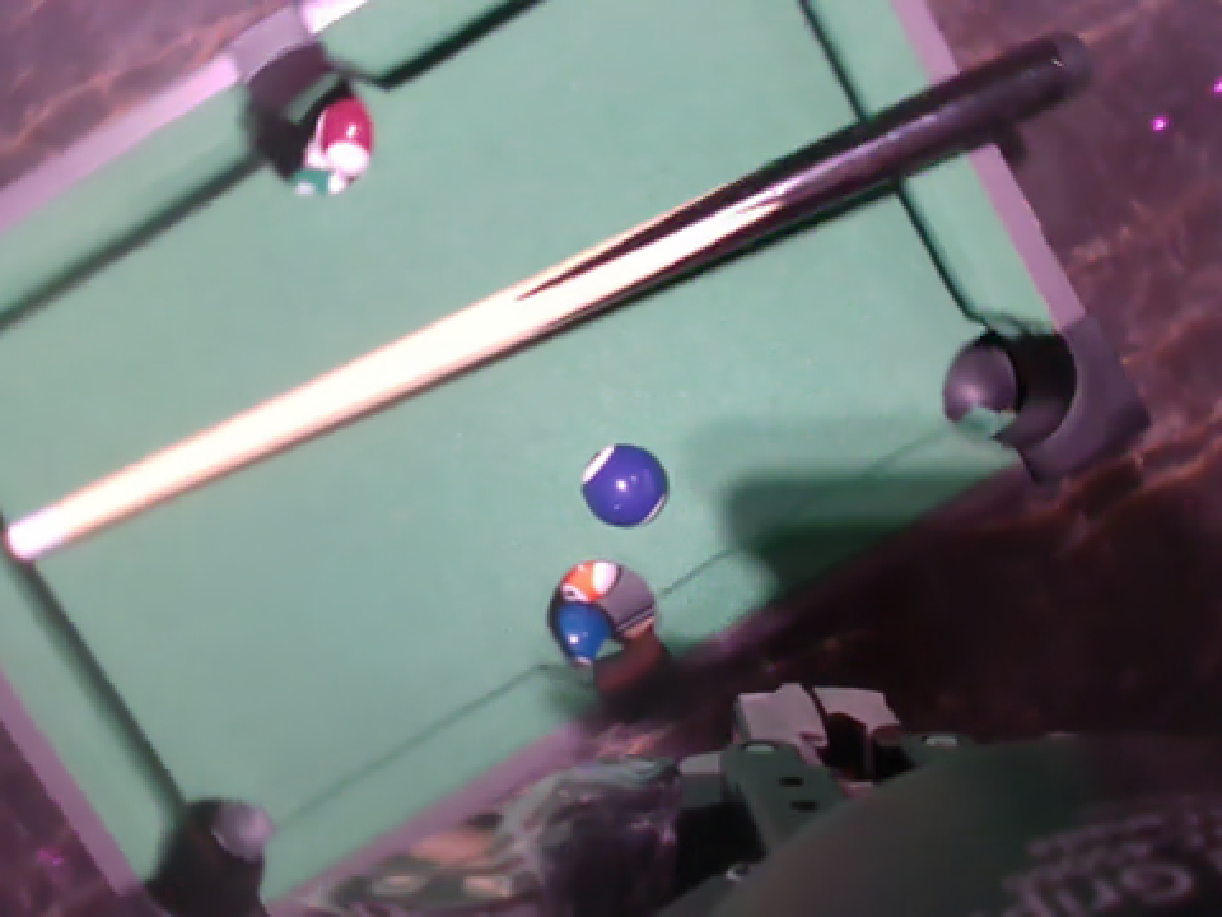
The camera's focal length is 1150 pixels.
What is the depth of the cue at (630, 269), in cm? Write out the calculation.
Actual size: about 34.5 cm
Endpoints: (21, 557), (1087, 54)
Size in pixels = sqrt((1087 - 21)^2 + (557 - 54)^2) = 1179 px
Depth = focal length * actual size / size in pixels = 1150 * 34.5 / 1179 = 33.7 cm
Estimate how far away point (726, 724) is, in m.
0.430
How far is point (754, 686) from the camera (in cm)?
43.0
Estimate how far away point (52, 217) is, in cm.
33.3
